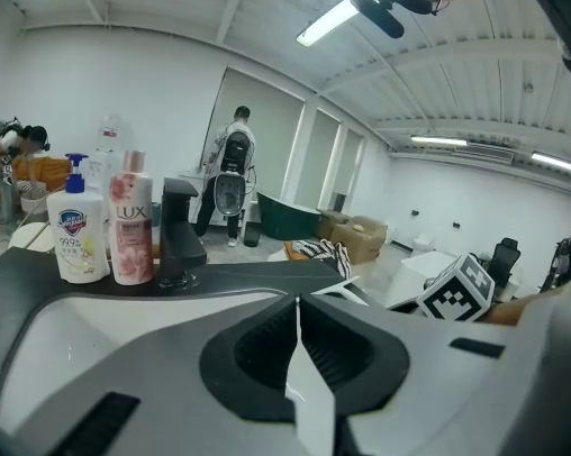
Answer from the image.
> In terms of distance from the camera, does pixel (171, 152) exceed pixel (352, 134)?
Nope
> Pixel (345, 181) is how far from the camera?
Approximately 12.7 ft
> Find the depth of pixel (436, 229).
Approximately 10.9 ft
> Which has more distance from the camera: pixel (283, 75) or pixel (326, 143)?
Pixel (326, 143)
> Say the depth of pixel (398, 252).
Approximately 11.7 ft
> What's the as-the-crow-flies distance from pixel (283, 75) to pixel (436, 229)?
Approximately 15.7 ft
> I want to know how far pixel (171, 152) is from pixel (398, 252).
Approximately 16.0 ft
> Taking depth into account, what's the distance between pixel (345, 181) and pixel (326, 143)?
Approximately 3.6 ft
